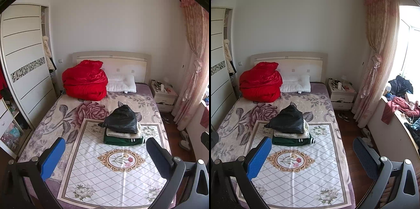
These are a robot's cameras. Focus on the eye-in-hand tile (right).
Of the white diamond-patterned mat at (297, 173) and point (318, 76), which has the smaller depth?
the white diamond-patterned mat at (297, 173)
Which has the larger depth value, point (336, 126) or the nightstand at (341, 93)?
the nightstand at (341, 93)
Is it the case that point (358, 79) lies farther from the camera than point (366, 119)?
yes
